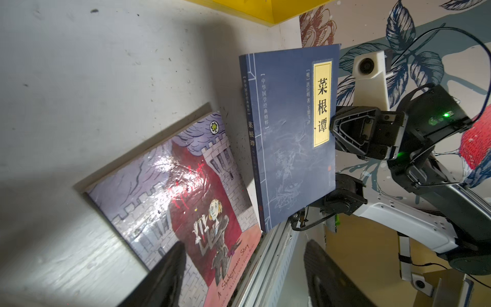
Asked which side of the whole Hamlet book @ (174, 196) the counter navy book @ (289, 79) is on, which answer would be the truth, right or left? right
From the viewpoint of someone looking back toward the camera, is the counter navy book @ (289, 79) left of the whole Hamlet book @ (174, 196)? yes
